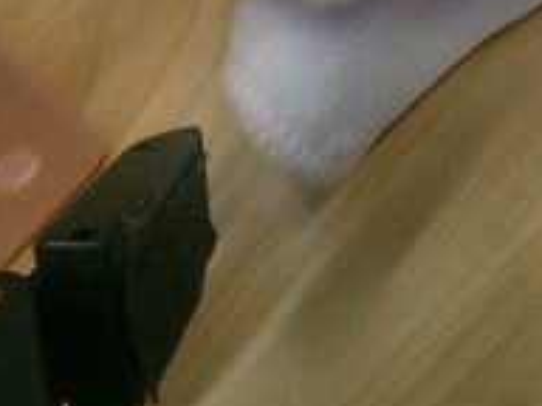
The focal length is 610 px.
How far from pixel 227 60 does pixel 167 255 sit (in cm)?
7.3

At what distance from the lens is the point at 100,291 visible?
0.073 meters

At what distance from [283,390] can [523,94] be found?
7.9cm

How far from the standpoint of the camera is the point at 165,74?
5.97 inches

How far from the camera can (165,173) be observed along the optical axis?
89 millimetres

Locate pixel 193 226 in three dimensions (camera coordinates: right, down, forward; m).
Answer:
(-0.011, 0.004, 0.096)

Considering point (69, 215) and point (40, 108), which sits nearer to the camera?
point (69, 215)

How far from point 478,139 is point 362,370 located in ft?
0.174

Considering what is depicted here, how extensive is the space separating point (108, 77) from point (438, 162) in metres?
0.083

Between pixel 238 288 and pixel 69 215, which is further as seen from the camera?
pixel 238 288

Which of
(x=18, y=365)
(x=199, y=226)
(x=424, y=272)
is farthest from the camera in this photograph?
(x=424, y=272)

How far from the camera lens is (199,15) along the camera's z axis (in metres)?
0.154

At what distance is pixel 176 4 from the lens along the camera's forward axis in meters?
0.158

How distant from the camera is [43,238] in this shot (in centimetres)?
7.4

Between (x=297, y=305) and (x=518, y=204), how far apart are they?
49 mm

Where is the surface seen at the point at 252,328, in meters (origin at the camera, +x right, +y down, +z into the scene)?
(-0.003, 0.025, 0.126)

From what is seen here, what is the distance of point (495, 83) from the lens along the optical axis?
0.128m

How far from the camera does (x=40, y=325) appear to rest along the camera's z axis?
71 millimetres

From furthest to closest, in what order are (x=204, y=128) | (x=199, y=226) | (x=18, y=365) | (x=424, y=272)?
(x=204, y=128)
(x=424, y=272)
(x=199, y=226)
(x=18, y=365)

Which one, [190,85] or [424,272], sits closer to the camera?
[424,272]

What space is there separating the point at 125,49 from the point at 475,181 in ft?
0.301

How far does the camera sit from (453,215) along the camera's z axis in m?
0.121

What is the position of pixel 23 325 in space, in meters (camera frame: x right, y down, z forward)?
(-0.025, 0.013, 0.068)
